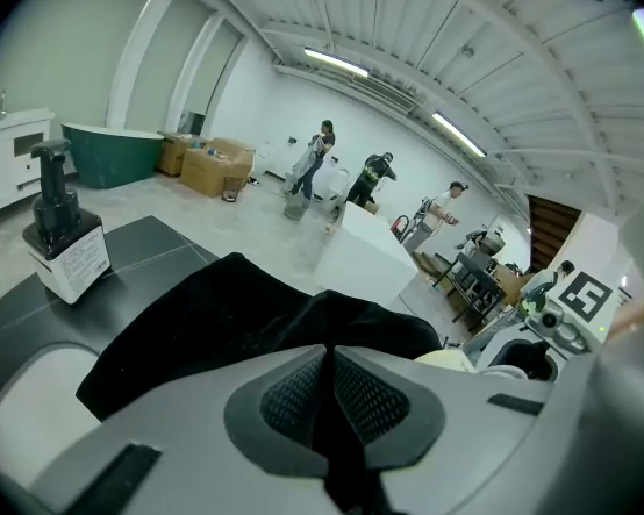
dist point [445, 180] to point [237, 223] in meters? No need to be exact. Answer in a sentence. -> distance from point [445, 180] to point [237, 223] is roughly 4.3 m
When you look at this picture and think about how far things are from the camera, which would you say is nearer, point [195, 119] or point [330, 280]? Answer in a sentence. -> Of point [195, 119] and point [330, 280], the lower depth value goes to point [330, 280].
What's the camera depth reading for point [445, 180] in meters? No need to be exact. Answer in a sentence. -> The camera is separated from point [445, 180] by 3.3 m.
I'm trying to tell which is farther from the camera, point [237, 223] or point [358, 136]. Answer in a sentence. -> In this photo, of point [237, 223] and point [358, 136], the more distant one is point [358, 136].
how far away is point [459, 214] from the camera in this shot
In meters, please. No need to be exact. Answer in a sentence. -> Point [459, 214] is at a depth of 3.5 m.
